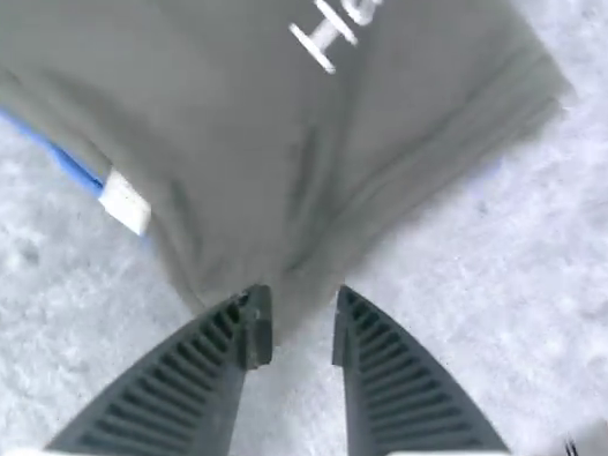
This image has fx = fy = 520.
How big is the depth gap between the surface at (37,439) and the surface at (477,439)? No need to be exact. -> 19 centimeters
Can you measure the dark shirt at (218,114) to the surface at (477,439)? No need to be exact. -> 15 centimeters
Compute the depth of the dark shirt at (218,114) in camera coordinates. No need to be exact. -> 20 centimeters
please estimate depth for the surface at (525,186)
No need to be exact. -> 25 centimeters
In this picture, how far from the camera is the surface at (570,395)? No need to be exact. -> 27 centimeters
Tell me which of the surface at (388,333) and the surface at (561,129) sits nearer to the lens. -> The surface at (388,333)
What distance is there between the surface at (37,439) and the surface at (525,186)? No need to be exact. -> 28 centimeters
